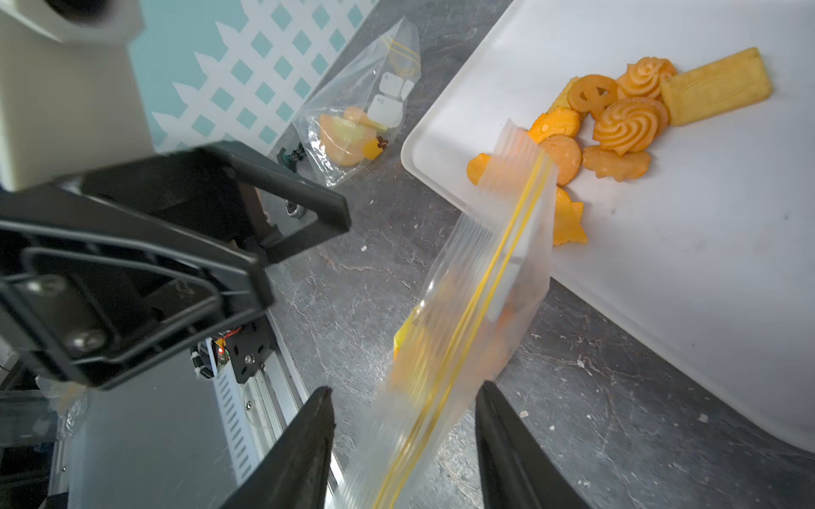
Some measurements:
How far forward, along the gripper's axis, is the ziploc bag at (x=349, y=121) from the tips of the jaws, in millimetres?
about 302 millimetres
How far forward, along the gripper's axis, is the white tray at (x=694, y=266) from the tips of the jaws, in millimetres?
about 108 millimetres
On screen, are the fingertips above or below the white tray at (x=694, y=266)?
below
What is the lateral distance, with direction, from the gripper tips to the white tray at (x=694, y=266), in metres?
0.200 metres to the right
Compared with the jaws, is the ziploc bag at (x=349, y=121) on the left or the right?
left
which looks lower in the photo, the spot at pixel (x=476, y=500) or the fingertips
the spot at pixel (x=476, y=500)
